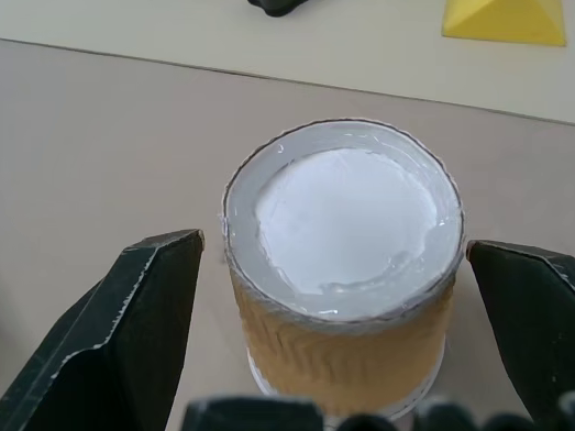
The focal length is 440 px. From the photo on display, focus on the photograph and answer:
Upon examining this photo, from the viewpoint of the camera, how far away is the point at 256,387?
0.461ft

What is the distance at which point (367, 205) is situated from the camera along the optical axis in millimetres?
96

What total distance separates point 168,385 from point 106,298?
21mm

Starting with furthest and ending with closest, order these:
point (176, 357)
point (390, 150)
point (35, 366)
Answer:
point (390, 150) → point (176, 357) → point (35, 366)

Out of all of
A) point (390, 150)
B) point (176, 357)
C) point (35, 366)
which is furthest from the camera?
point (390, 150)

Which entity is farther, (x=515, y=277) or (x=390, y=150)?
(x=390, y=150)

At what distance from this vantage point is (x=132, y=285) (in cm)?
6.7

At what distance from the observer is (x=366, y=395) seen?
0.10 meters

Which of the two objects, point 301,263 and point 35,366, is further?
point 301,263

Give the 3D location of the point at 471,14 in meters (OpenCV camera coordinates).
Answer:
(0.106, -0.116, 0.246)

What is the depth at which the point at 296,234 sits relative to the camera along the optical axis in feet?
0.30

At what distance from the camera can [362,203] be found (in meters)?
0.10

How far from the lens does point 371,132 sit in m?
0.11

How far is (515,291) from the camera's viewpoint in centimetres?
8.0

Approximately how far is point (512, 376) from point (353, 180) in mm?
52

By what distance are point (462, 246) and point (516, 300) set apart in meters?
0.01

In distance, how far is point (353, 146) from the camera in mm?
106

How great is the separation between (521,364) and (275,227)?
0.180 ft

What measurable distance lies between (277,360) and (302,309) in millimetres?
23

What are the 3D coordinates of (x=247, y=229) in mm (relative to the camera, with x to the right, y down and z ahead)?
(-8, 3, 94)

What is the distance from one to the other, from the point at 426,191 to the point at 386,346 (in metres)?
0.04

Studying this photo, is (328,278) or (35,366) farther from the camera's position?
(328,278)

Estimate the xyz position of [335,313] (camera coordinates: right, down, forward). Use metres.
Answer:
(0.009, 0.018, 0.081)
